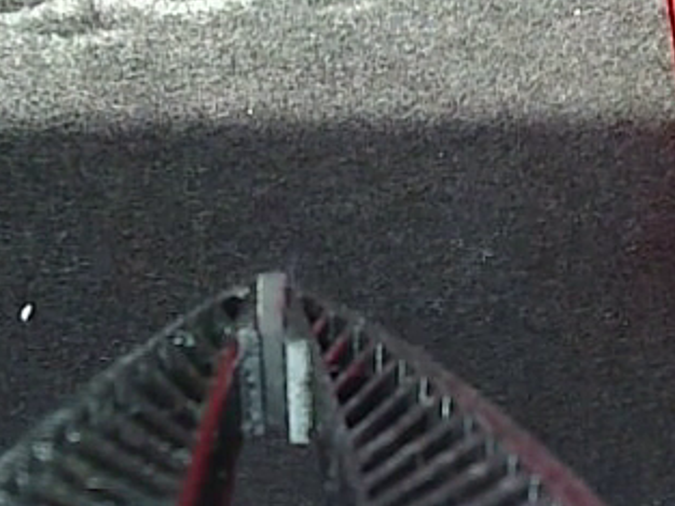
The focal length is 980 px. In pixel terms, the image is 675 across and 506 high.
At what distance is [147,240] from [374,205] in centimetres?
4.8

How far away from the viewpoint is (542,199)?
206 mm

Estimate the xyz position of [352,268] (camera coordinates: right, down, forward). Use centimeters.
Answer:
(0.3, 0.3, 21.2)

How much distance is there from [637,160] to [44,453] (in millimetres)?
143

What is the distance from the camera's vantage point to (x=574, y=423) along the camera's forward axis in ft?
0.757

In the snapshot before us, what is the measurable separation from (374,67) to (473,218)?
40 millimetres

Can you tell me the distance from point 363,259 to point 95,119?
0.205 ft

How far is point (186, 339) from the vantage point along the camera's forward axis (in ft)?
0.402

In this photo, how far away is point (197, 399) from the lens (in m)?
0.111

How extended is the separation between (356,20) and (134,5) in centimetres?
4.3

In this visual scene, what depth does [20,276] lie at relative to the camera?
21.1 centimetres

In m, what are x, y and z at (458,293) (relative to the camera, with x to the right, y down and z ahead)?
(0.026, 0.009, 0.215)

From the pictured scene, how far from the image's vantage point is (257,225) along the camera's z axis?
0.679ft

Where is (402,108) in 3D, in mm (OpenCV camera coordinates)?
(13, -29, 196)

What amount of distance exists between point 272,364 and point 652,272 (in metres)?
0.116

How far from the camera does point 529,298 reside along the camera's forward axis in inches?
8.51

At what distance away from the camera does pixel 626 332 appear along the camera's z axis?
0.723ft

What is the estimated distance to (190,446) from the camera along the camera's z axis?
101 mm
